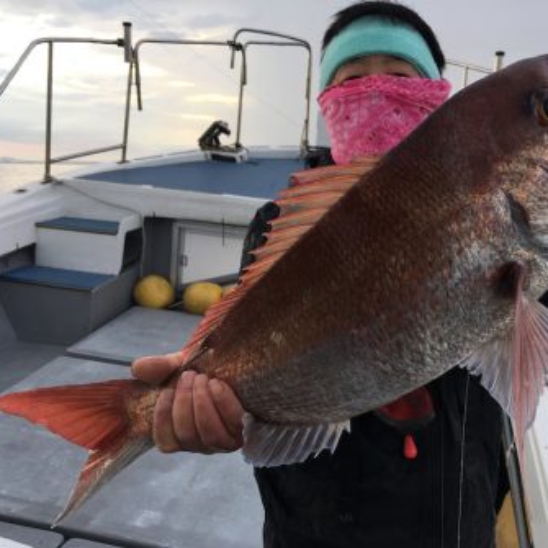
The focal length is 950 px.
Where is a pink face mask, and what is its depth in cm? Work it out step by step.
Pixel: (377, 112)
Edge pixels: (327, 131), (449, 85)
Size in the image = √((449 − 327)² + (131 − 85)²) = 130 px
Actual size ≈ 18.0 cm
Depth = focal length × actual size ÷ size in the image = 950 × 18.0 ÷ 130 = 131.5 cm
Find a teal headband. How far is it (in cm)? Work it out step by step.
Pixel: (377, 44)
Edge pixels: (326, 48), (426, 44)
Size in the image = √((426 − 326)² + (48 − 44)²) = 100 px
Actual size ≈ 14.5 cm
Depth = focal length × actual size ÷ size in the image = 950 × 14.5 ÷ 100 = 137.8 cm
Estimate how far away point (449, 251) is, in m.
1.097
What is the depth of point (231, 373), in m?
1.202
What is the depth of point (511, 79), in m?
1.121
